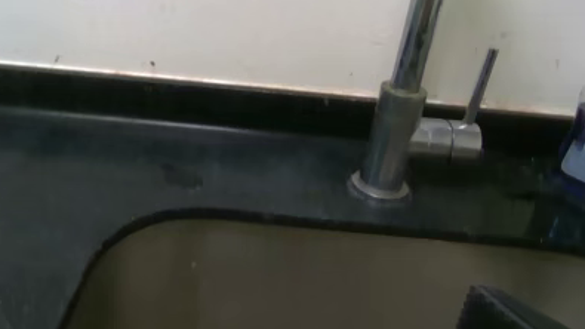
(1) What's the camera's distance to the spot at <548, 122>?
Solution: Close to 52.7 cm.
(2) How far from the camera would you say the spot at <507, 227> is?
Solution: Depth: 42.0 cm.
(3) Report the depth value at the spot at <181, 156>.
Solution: 44.0 cm or so.
